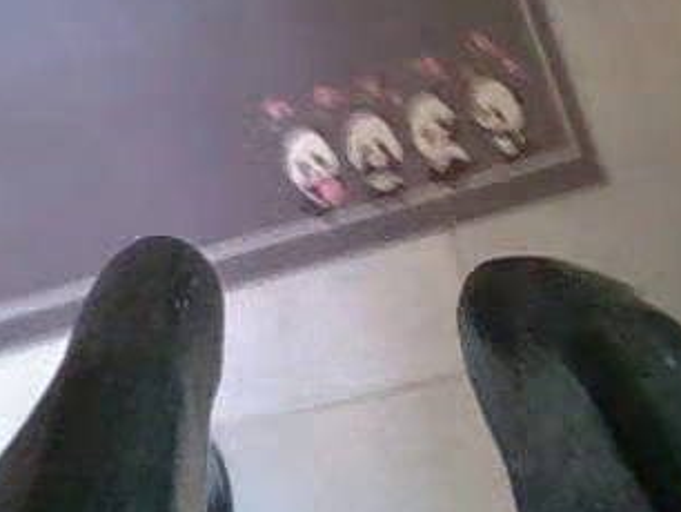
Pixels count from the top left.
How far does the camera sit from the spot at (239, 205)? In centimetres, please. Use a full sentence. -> The camera is separated from the spot at (239, 205) by 62.9 cm.
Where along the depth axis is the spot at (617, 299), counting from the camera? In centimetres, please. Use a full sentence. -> In camera coordinates, the spot at (617, 299) has a depth of 8.1 cm.
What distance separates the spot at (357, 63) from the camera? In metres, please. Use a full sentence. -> The spot at (357, 63) appears at a camera distance of 0.649 m.
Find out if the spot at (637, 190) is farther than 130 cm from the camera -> No
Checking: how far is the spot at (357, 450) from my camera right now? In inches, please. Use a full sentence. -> From the viewpoint of this photo, the spot at (357, 450) is 24.2 in away.
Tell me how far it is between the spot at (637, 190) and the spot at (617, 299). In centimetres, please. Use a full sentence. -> In the real scene, the spot at (637, 190) and the spot at (617, 299) are separated by 60.7 cm, point to point.
